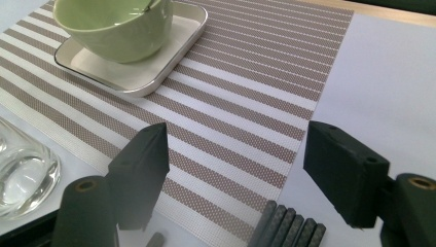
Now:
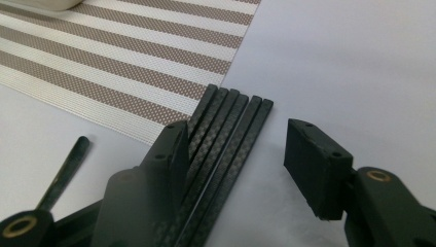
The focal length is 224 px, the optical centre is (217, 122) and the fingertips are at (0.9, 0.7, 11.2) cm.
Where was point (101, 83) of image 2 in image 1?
[172, 178]
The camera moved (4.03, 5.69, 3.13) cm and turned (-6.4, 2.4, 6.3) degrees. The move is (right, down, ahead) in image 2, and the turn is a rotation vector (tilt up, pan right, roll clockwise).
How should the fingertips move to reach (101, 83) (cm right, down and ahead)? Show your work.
Same point in image 1: (172, 178)
Lens distortion: small
Corrected for the turn = (172, 178) rotated by (6.4, -2.4, -6.3) degrees = (168, 157)
Shift in y = 157 − 83 = 74 px
Pixels from centre = 157 − 122 = 35 px
Depth = (focal length × move down − pixels from centre × move ahead) / shift = (224 × 5.69 − 35 × 3.13) / 74 = (1274.56 − 109.55) / 74 = 1165.01 / 74 = 15.7 cm
Right of the camera = (x − centre x) × depth / focal length = (101 − 217) × 15.7 / 224 = -8.1 cm
Down from the camera = (y − centre y) × depth / focal length = (83 − 122) × 15.7 / 224 = -2.7 cm
From the fingertips = (right, down, depth) − fingertips = (-8.1, -2.7, 15.7) − (0.9, 0.7, 11.2) = (-9.0, -3.4, 4.5) cm
If I closed now, would that point be between the fingertips? no
